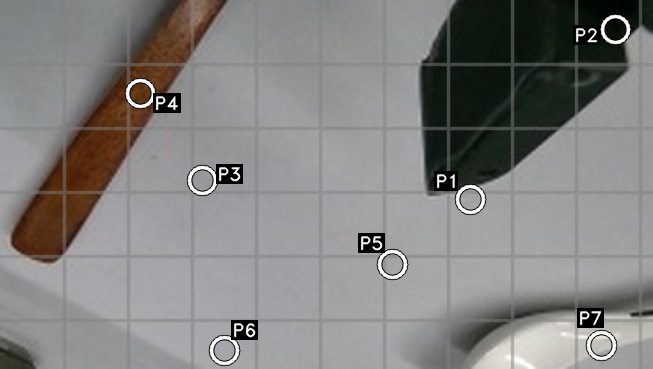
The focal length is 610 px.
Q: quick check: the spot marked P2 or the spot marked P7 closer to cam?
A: The spot marked P2.
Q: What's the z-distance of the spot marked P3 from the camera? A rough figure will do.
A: About 168 mm.
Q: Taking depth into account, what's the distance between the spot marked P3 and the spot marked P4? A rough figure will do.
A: About 35 mm.
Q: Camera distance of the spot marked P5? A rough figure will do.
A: About 203 mm.
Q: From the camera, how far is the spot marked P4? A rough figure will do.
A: About 140 mm.
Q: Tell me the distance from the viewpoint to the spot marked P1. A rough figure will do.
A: About 190 mm.
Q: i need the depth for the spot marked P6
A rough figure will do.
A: About 219 mm.
